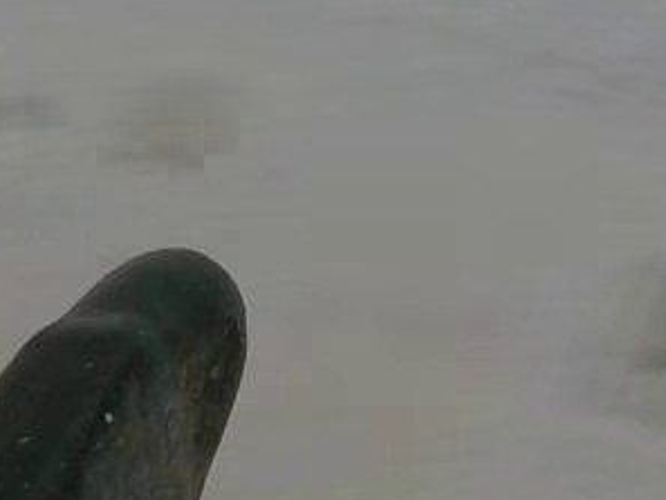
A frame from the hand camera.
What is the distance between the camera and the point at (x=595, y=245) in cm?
23 cm
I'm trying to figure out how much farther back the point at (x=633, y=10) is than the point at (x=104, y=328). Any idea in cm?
12 cm
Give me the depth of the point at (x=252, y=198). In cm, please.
23 cm
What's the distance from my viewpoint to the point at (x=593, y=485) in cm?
26 cm
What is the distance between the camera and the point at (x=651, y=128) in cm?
21 cm
